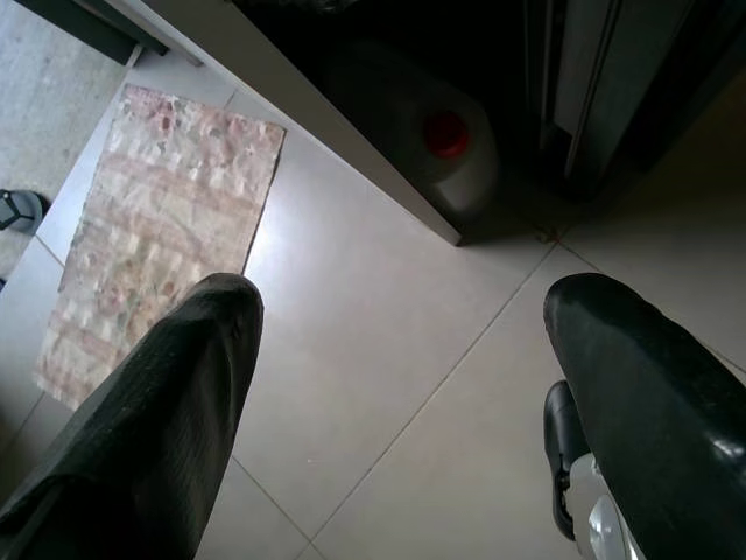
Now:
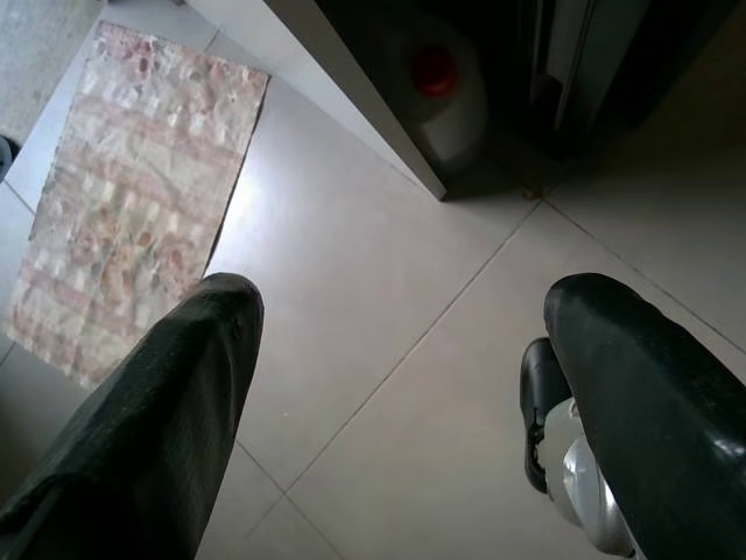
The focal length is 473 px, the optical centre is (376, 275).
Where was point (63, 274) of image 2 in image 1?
[90, 324]
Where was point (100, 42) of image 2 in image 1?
[125, 103]
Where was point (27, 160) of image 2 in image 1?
[57, 215]
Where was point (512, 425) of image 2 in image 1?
[537, 469]
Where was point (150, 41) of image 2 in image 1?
[172, 101]
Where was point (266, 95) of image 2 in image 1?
[282, 148]
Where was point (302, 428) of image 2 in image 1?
[326, 475]
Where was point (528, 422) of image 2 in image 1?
[554, 468]
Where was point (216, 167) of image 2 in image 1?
[236, 218]
